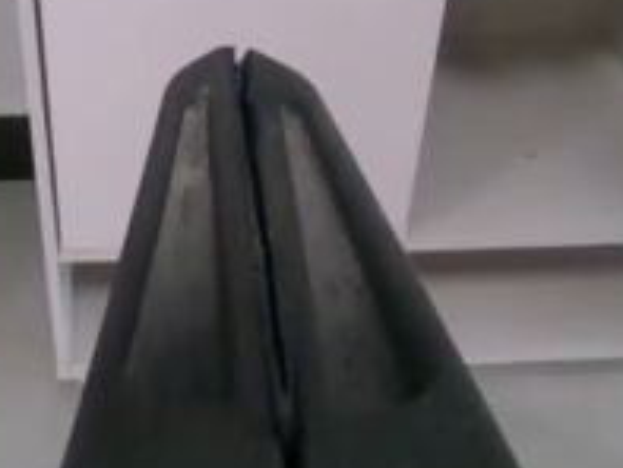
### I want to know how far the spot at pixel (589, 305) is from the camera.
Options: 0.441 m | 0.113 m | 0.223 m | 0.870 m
0.870 m

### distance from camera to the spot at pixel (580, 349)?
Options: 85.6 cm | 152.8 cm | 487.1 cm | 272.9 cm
85.6 cm

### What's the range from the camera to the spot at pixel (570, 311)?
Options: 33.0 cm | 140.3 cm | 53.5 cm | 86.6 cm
86.6 cm

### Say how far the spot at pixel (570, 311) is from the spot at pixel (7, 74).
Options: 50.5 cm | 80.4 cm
50.5 cm

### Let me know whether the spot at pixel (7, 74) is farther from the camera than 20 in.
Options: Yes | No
Yes

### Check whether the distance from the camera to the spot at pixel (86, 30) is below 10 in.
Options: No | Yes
No

